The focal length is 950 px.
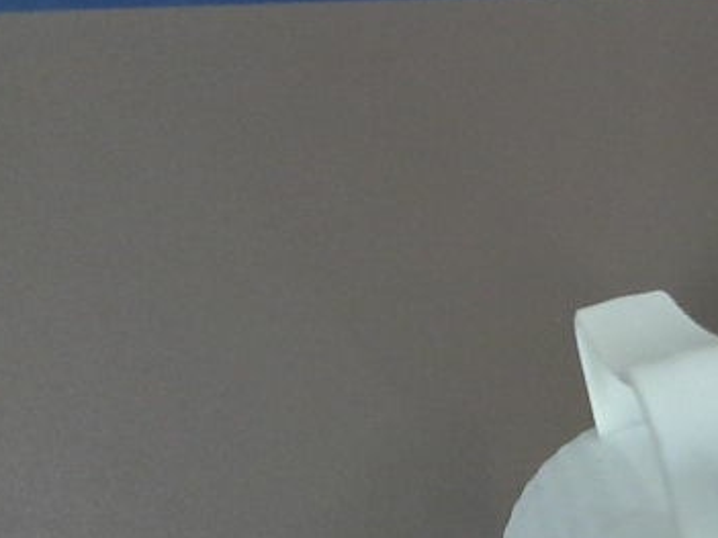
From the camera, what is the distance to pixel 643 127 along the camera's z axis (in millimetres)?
247

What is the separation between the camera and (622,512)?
0.492ft

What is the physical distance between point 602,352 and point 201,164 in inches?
5.83

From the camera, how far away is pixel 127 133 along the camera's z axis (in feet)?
0.909

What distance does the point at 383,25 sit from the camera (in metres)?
0.258

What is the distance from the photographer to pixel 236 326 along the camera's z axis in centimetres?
27.9

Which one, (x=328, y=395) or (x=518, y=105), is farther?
(x=328, y=395)

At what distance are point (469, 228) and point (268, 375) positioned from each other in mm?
72

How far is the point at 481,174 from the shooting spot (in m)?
0.258

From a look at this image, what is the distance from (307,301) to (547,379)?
0.071m

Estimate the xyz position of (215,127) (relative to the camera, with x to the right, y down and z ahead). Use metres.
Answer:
(-0.040, -0.040, 0.272)

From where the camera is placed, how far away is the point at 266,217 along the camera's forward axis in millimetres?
272

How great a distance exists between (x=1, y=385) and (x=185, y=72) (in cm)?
10.9

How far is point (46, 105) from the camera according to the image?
0.922 feet

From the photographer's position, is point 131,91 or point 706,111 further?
point 131,91

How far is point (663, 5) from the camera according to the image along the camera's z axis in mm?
242

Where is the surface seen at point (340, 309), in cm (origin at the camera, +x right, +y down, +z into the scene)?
(-0.5, 1.2, 27.2)

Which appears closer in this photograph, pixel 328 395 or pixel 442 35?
pixel 442 35

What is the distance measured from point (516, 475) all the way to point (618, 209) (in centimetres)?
8.1

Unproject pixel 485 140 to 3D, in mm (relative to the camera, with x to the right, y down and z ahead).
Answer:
(34, -35, 257)

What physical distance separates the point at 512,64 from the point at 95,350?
0.480ft
